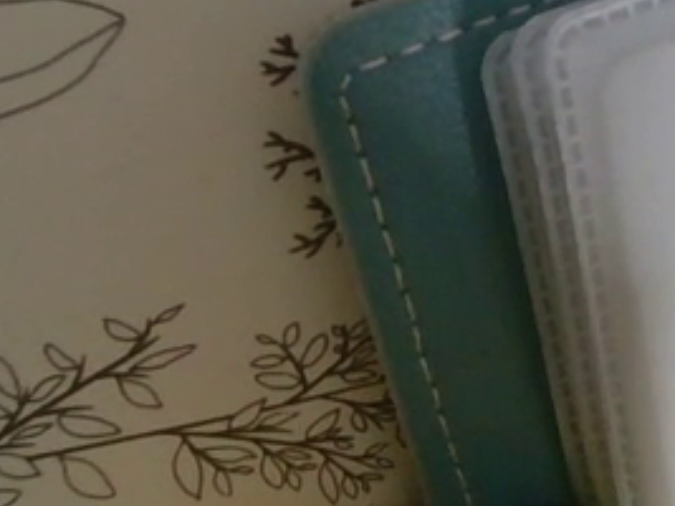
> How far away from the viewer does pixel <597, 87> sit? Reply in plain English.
2.9 in from the camera.
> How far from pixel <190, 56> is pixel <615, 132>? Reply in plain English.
About 1.3 in, straight-line.
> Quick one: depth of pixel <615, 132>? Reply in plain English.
The depth is 3.0 in.
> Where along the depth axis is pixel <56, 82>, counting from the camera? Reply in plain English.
I'd say 2.8 in.
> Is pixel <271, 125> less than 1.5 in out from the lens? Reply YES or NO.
NO
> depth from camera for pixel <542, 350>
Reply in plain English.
Depth: 3.3 in.
